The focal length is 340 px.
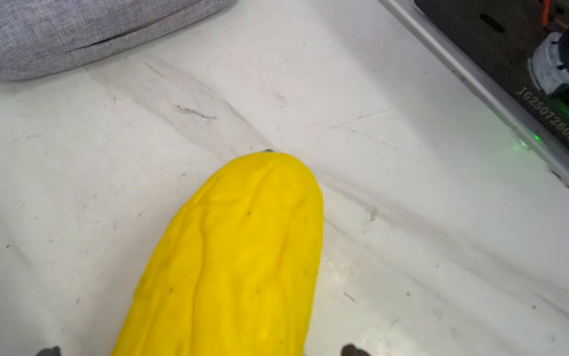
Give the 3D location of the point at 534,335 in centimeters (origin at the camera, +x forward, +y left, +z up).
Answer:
(13.6, -8.0, -4.9)

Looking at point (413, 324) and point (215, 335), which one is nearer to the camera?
point (215, 335)

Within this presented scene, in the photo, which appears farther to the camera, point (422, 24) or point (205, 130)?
point (422, 24)

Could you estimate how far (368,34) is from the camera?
20.9 cm

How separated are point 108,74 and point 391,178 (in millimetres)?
144

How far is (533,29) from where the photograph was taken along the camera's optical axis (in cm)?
21.4

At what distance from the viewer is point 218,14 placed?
19.9 centimetres

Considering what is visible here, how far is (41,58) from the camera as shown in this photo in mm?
142

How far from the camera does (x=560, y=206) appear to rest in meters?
0.167

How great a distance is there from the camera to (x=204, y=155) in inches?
5.85

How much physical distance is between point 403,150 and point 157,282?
12.6 centimetres

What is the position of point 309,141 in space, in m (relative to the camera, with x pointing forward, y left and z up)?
(0.162, -0.009, 0.015)

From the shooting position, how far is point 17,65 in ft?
0.454

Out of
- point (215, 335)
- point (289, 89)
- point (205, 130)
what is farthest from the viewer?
point (289, 89)

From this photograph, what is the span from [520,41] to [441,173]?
9.2 centimetres

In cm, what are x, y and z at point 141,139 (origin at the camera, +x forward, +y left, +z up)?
(14.7, 6.6, 1.6)

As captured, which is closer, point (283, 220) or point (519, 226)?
point (283, 220)

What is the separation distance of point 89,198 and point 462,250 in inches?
5.82

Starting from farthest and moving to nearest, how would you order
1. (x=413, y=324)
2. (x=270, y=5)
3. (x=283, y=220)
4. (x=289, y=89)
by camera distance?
(x=270, y=5)
(x=289, y=89)
(x=413, y=324)
(x=283, y=220)

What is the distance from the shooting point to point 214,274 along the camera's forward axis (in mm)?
78

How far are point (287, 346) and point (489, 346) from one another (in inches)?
3.34

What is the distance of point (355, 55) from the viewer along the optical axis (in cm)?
19.7

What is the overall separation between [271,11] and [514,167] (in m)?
0.141
